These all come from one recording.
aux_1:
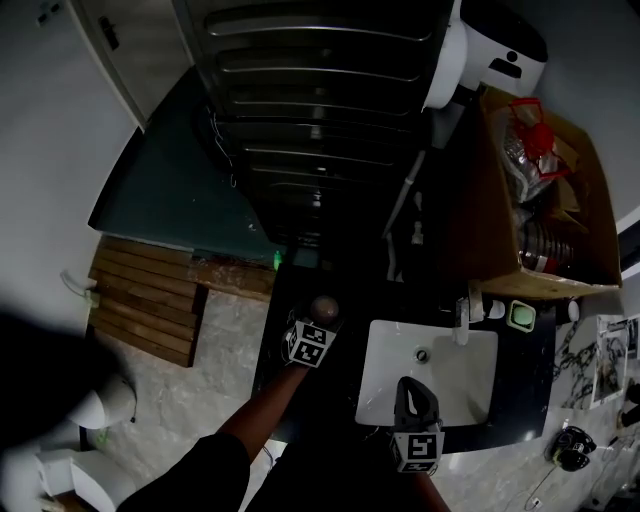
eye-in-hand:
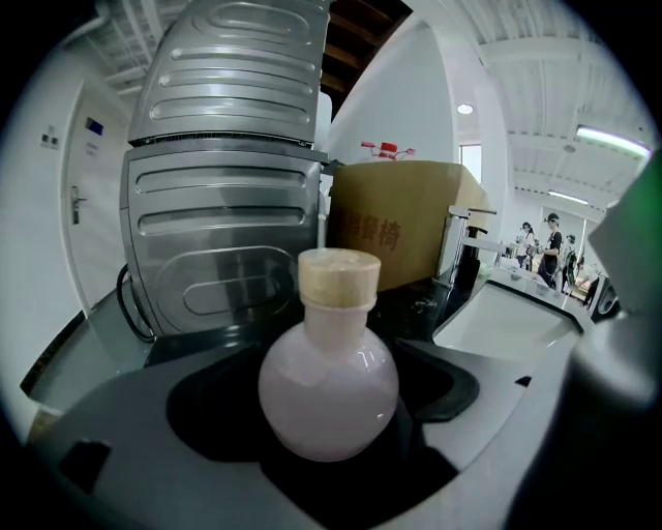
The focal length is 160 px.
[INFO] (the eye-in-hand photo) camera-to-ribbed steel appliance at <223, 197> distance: 11.5 in
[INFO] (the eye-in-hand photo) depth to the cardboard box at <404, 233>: 16.5 in
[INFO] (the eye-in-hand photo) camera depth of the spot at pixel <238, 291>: 14.7 in
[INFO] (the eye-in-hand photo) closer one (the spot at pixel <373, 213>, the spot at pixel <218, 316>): the spot at pixel <218, 316>
